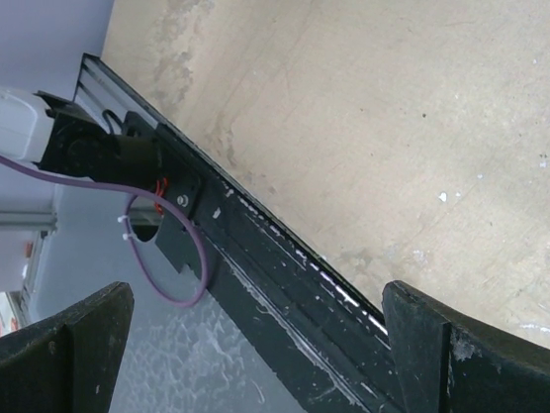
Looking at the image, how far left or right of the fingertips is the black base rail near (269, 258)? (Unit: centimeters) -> 1.0 cm right
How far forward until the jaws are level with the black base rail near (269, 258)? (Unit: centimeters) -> 16.2 cm
